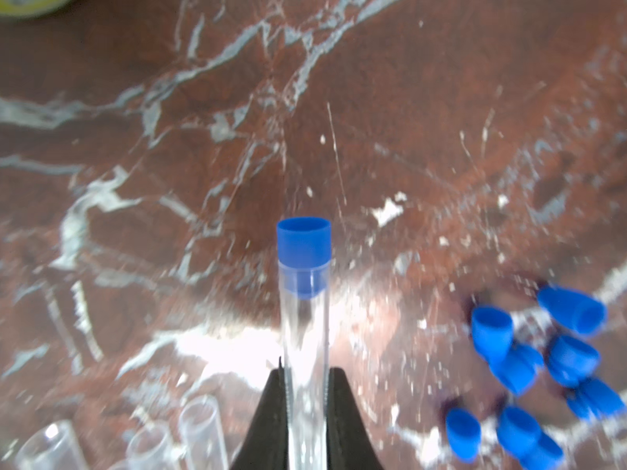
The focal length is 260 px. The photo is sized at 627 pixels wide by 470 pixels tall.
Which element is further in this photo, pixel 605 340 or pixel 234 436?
pixel 605 340

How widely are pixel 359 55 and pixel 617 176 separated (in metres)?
0.129

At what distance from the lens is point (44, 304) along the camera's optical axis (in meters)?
0.098

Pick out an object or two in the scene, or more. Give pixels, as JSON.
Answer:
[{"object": "bright-blue stopper", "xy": [303, 239]}]

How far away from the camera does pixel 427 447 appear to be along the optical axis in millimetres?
146

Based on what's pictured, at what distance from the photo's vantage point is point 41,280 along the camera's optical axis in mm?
96

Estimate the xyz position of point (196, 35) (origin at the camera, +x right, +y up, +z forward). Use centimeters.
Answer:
(-3.8, 6.1, 8.4)

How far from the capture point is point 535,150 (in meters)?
0.112

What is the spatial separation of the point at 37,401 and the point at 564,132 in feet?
0.795

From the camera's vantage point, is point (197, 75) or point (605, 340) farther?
point (605, 340)

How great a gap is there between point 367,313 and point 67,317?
12.1cm

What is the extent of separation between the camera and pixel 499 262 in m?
0.123

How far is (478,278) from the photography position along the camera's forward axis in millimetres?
124

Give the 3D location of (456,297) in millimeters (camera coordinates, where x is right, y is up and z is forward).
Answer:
(67, -27, 125)

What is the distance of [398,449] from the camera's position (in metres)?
0.143

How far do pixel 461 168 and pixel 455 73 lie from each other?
3.4 centimetres

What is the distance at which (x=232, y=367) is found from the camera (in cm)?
11.5

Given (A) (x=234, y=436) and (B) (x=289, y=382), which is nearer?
(B) (x=289, y=382)
